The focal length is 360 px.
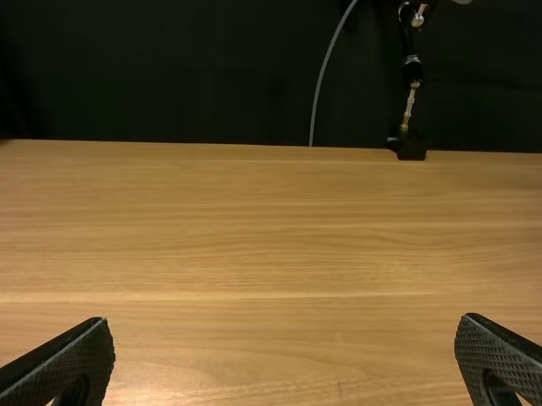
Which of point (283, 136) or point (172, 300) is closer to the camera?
point (172, 300)

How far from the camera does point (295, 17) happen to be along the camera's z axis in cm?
58.2

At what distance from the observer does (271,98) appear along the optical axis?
0.640m

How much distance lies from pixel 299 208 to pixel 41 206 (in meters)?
0.301

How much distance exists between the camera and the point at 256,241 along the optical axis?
37.7 centimetres

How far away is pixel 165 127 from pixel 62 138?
0.604ft

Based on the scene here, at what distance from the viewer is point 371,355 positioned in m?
0.260

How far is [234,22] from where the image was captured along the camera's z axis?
1.898 ft

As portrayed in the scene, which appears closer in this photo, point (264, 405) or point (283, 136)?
point (264, 405)

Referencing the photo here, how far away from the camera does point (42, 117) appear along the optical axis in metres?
0.626

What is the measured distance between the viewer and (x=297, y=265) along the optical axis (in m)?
0.346

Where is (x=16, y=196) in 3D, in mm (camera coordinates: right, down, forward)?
(-305, -8, 435)

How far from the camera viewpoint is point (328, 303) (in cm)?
30.5

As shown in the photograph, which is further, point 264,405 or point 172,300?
point 172,300

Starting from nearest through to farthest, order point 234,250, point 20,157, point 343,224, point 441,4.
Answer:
1. point 234,250
2. point 343,224
3. point 20,157
4. point 441,4

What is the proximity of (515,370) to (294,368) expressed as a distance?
0.680 feet

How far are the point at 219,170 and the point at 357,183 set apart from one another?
197 millimetres

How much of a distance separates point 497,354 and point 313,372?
0.202 metres

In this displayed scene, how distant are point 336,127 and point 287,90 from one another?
4.56 inches

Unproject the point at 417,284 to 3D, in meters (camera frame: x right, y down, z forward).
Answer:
(0.136, 0.076, 0.329)

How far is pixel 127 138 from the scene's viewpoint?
653 millimetres

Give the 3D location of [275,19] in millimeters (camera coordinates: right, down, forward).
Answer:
(8, -295, 582)

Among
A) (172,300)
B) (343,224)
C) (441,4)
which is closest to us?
(172,300)
